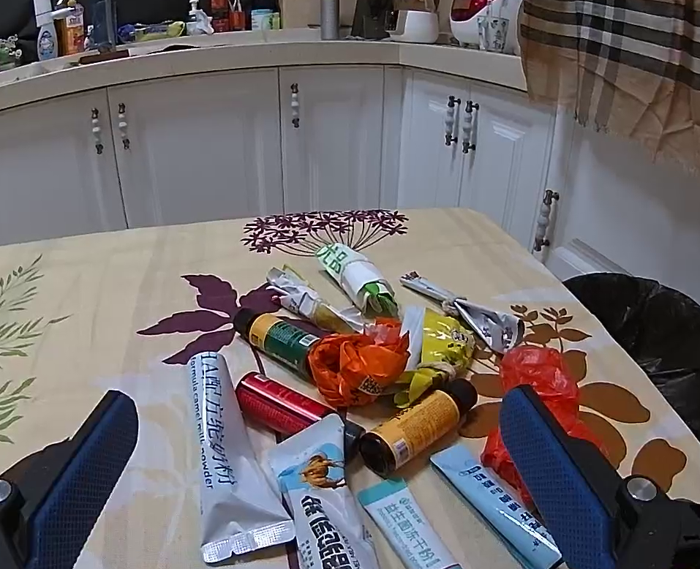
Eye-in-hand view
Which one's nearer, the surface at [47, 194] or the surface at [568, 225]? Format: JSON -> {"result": "surface at [568, 225]"}
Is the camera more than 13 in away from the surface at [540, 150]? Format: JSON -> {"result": true}
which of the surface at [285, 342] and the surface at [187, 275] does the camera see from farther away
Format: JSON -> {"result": "surface at [187, 275]"}
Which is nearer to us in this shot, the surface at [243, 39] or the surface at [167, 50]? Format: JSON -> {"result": "surface at [167, 50]"}
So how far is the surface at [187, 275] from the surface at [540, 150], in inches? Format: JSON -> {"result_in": 26.5}
